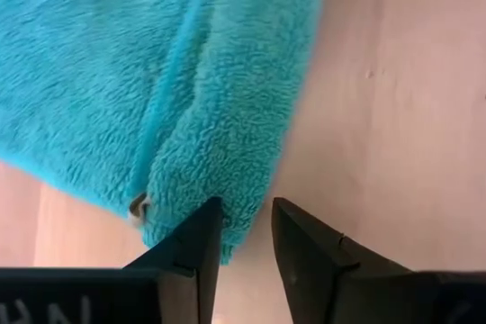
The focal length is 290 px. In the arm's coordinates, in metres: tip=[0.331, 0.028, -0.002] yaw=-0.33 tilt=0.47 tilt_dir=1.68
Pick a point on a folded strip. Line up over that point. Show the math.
Folded strip: pixel (229, 211)
Going straight down, the gripper lands at: (244, 215)
Error right in the picture ≈ -0.006 m
Error up in the picture ≈ 0.001 m
Picture right, in the arm's axes = (cos(yaw), sin(yaw)) = (cos(-0.33), sin(-0.33)) = (0.946, -0.324)
Picture up, in the arm's axes = (-sin(yaw), cos(yaw)) = (0.324, 0.946)
Move = error right * picture right + error up * picture up = -0.006 * (0.946, -0.324) + 0.001 * (0.324, 0.946) = (-0.005, 0.003) m
New position = tip + move = (0.331, 0.028) + (-0.005, 0.003) = (0.326, 0.031) m
Length of the move = sqrt((-0.005)^2 + 0.003^2) = 0.006 m
Lined up to begin with (within 0.02 m)? 0.006 < 0.02, so yes
